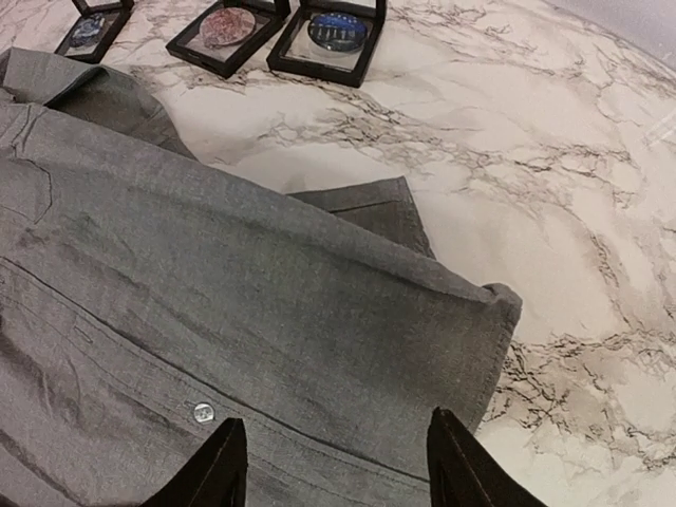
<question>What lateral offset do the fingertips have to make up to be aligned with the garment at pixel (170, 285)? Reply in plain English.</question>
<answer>Approximately 9.2 cm to the left.</answer>
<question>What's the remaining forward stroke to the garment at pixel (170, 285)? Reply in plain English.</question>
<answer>About 10.7 cm, forward only.</answer>
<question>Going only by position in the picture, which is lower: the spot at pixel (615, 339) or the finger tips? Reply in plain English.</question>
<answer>In the picture, the finger tips appear lower than the spot at pixel (615, 339).</answer>
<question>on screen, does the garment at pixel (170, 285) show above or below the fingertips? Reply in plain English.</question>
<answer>In the image, the garment at pixel (170, 285) is above the fingertips.</answer>
